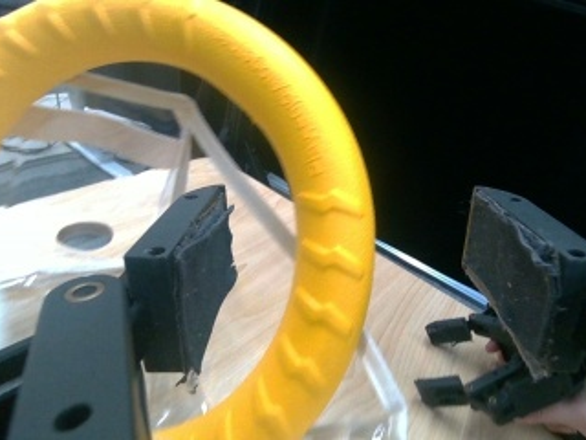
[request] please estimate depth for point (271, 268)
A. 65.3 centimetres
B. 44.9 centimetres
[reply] B
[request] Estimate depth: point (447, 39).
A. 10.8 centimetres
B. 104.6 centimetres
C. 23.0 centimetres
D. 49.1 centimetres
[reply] B
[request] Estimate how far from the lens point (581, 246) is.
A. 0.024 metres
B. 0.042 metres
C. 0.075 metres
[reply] C
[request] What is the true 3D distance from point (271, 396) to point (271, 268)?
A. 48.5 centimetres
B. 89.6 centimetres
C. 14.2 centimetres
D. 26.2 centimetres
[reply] D
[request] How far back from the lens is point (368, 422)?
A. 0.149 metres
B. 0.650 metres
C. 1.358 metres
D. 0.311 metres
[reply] D
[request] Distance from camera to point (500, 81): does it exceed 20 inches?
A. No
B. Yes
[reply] B
